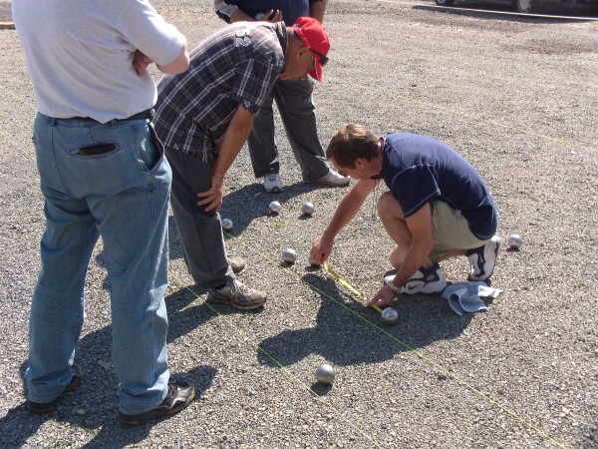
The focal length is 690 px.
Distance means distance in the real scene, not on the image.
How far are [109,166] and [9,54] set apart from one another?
9.23 meters

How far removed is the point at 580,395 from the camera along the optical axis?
3242mm

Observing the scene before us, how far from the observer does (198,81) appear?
3.51m

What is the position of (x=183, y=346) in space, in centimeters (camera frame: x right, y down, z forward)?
(-61, 65, 368)

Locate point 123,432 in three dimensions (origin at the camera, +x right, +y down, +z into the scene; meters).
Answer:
(-0.78, 0.92, 3.03)

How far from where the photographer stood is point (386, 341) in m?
3.71

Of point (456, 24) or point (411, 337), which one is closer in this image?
point (411, 337)

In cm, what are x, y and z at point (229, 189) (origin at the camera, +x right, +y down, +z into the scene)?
(-59, -30, 588)

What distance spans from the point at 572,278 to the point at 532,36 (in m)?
8.96

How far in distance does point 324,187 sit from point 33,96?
176 inches

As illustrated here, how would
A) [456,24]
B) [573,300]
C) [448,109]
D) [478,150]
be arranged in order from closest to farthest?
[573,300]
[478,150]
[448,109]
[456,24]

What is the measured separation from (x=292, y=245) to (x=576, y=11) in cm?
1288

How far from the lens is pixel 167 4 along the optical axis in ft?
49.5

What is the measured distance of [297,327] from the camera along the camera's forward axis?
3859 mm

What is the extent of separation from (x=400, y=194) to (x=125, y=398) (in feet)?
5.74

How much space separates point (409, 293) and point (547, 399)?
44.0 inches

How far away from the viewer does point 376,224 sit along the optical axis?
16.8 ft

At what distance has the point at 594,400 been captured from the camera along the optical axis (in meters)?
3.20

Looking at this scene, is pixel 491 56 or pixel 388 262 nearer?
pixel 388 262

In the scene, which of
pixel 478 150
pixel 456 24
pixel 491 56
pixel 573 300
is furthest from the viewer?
pixel 456 24

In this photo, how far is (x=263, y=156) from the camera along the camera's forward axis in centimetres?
564

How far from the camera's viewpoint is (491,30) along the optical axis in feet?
42.2

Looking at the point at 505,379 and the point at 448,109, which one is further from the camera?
the point at 448,109
